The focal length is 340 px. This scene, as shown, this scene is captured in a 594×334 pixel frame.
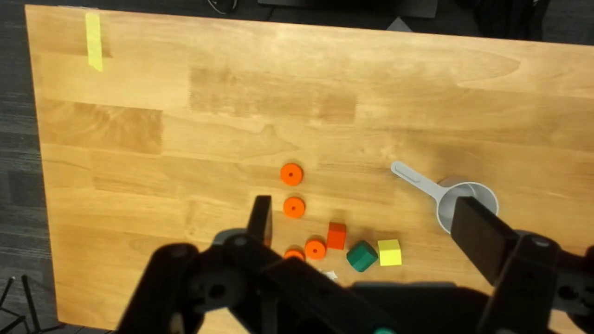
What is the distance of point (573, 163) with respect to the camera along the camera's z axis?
52.1cm

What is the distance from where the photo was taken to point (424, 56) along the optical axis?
506mm

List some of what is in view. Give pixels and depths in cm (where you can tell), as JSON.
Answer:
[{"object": "red-orange block", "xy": [336, 236], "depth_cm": 55.3}, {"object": "green block", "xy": [362, 256], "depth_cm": 54.9}, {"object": "yellow block", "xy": [390, 252], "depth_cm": 55.3}, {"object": "gray pot", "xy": [475, 194]}]

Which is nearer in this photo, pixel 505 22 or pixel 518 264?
pixel 518 264

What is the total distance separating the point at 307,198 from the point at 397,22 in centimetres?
89.7

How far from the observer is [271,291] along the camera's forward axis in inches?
3.58

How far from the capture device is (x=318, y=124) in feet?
1.790

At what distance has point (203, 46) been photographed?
21.10 inches

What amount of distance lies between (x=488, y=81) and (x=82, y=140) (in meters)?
0.671

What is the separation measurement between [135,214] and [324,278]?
0.612 meters

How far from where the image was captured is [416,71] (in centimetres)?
51.2

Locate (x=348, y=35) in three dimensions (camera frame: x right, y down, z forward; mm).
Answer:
(75, -199, 510)

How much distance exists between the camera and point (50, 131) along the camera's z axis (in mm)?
599

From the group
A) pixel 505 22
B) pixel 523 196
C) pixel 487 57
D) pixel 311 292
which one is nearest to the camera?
pixel 311 292

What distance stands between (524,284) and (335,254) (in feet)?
1.716

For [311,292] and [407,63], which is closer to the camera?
[311,292]

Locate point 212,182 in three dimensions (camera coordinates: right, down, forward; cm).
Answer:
(-14.8, 2.3, 58.8)

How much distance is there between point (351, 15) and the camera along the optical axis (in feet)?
3.978
